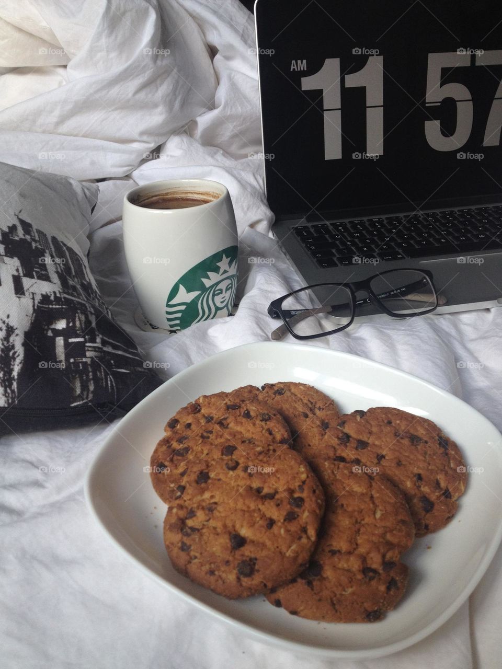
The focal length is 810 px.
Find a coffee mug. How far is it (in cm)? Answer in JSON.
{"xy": [181, 251], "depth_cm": 58.5}
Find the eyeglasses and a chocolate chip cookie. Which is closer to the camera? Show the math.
Eyeglasses: pixel (344, 303), depth ≈ 61.4 cm
Chocolate chip cookie: pixel (353, 551), depth ≈ 41.9 cm
Depths: 41.9 < 61.4
Closer to the camera: chocolate chip cookie
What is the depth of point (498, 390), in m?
0.562
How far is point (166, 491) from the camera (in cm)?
46.0
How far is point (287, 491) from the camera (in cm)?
43.1
